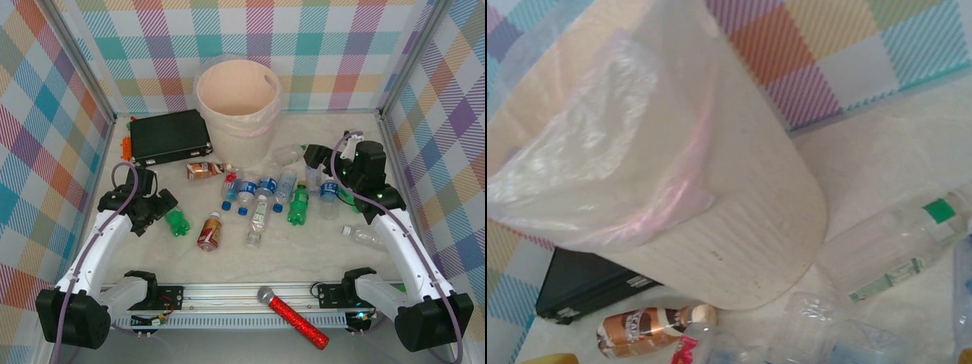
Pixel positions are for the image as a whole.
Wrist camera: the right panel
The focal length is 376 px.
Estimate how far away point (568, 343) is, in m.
0.641
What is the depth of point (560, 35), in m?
0.409
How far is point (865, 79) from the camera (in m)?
0.520
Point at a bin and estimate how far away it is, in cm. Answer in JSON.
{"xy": [652, 171], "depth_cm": 26.2}
